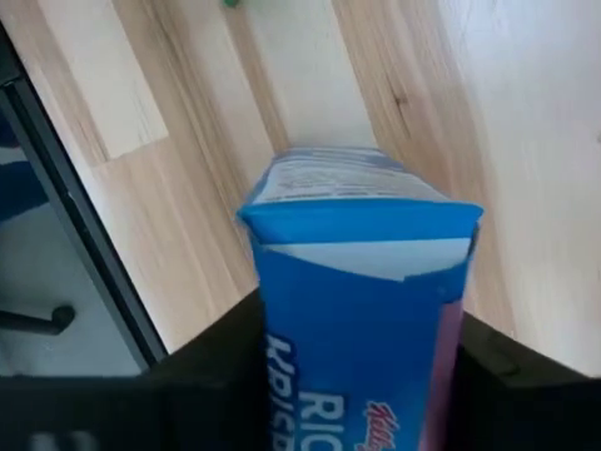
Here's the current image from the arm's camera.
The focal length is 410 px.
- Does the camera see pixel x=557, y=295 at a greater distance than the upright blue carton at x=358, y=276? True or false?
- True
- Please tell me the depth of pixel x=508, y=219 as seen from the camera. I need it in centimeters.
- The depth is 17 cm.
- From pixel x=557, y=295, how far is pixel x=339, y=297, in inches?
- About 6 in apart.
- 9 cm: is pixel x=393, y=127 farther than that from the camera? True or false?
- True
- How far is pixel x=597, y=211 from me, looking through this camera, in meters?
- It's 0.17 m away.
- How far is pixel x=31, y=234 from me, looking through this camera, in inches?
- Roughly 47 in from the viewpoint.
